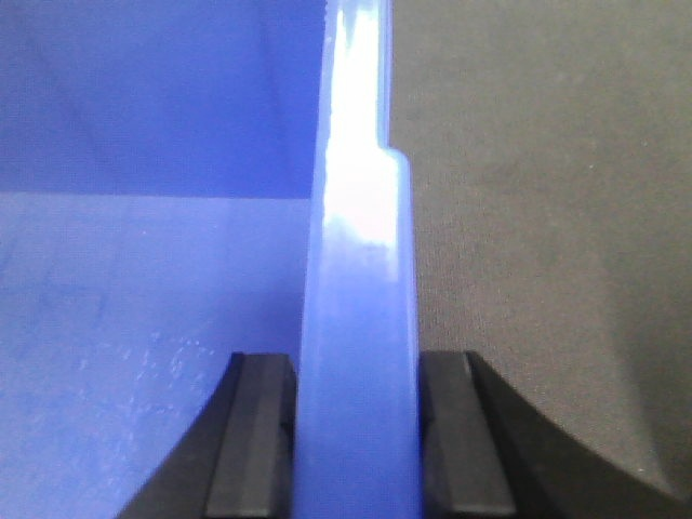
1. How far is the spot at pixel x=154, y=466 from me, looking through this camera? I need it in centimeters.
Approx. 25.4cm.
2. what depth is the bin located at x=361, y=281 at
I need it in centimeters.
Approx. 10.8cm.
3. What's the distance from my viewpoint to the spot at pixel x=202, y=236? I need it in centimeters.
Approx. 31.2cm.
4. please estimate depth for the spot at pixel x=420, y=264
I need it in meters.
Approx. 0.368m.
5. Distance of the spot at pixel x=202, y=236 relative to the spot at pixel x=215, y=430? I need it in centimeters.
Approx. 23.6cm.
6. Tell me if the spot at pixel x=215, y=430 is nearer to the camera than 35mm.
No.
